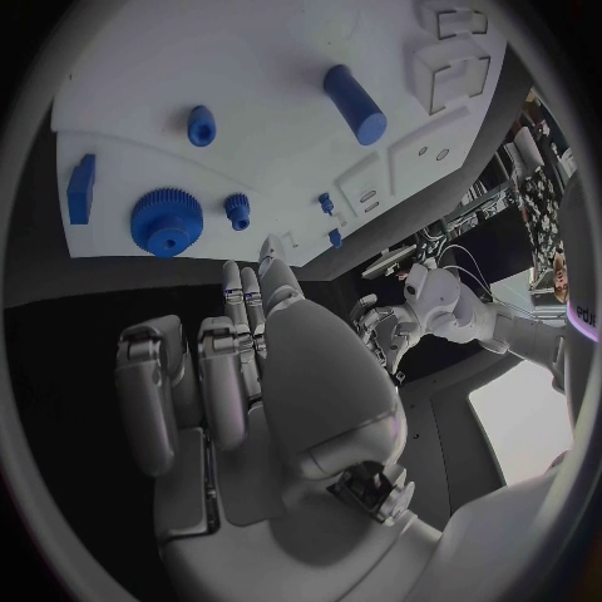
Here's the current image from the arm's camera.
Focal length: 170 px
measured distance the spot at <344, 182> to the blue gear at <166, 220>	17.0 cm
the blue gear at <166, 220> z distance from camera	9.6 cm
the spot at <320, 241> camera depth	30.8 cm
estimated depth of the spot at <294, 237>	24.7 cm
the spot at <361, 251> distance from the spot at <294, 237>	34.2 cm
